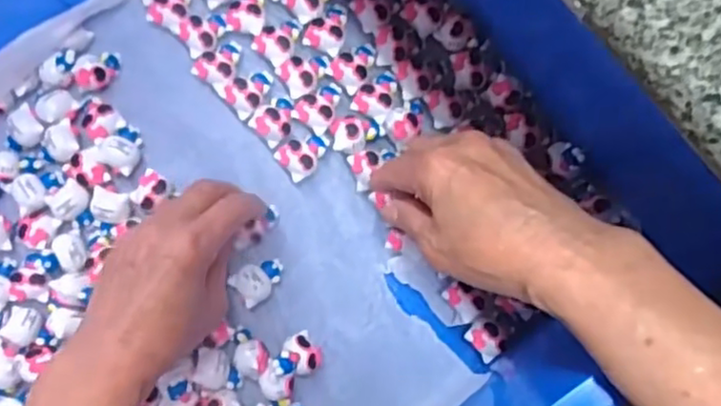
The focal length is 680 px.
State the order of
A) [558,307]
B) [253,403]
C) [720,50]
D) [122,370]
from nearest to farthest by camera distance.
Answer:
[720,50] → [558,307] → [122,370] → [253,403]

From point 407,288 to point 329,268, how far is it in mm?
54

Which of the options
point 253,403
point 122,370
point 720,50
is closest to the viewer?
point 720,50

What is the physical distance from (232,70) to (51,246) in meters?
0.17

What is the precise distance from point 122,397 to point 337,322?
0.15 meters

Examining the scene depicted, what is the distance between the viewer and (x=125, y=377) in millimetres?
350

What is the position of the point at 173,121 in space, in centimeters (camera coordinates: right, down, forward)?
(-12.9, -5.6, 47.0)

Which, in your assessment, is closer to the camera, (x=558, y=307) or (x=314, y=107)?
(x=558, y=307)

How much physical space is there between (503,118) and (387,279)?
130 mm

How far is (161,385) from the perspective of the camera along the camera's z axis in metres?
0.43

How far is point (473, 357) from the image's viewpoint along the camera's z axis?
0.44 metres

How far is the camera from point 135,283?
1.192 feet

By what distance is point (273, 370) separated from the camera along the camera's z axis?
0.43m

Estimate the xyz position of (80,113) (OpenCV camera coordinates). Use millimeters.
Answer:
(-190, -60, 461)

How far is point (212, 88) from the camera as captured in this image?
46.1 cm

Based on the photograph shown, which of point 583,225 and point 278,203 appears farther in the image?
point 278,203

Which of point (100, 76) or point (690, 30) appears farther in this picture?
point (100, 76)

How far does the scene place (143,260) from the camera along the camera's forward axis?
36.7 centimetres

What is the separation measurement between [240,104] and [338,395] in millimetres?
204

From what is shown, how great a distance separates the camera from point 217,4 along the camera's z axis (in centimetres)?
46.0

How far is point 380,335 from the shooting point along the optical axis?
0.45 meters

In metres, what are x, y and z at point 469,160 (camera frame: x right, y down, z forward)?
(0.052, -0.020, 0.325)

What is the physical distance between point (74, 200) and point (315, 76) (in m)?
0.18
